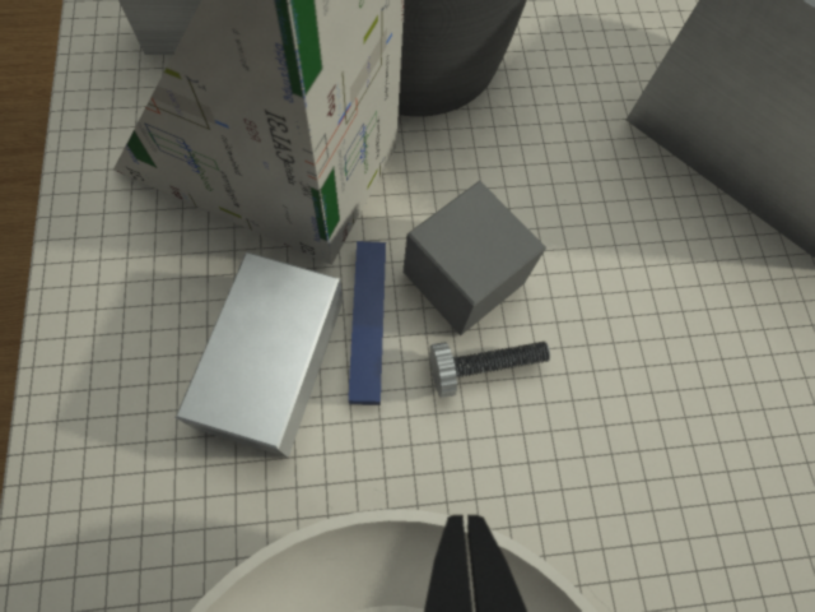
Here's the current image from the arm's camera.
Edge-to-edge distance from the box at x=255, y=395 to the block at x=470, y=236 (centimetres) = 2.6
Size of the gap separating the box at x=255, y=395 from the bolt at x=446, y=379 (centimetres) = 3.6
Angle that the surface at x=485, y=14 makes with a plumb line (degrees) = 2
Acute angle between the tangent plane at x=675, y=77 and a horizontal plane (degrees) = 90
